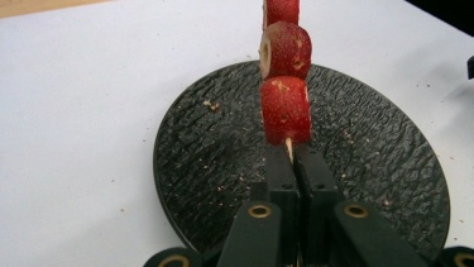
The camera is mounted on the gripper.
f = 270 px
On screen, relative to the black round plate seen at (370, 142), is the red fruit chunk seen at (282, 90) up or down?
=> up
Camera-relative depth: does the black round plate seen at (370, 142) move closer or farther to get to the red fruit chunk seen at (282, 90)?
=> closer
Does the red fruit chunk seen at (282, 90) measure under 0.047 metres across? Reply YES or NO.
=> YES.
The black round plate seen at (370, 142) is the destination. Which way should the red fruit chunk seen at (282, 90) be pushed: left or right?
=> right
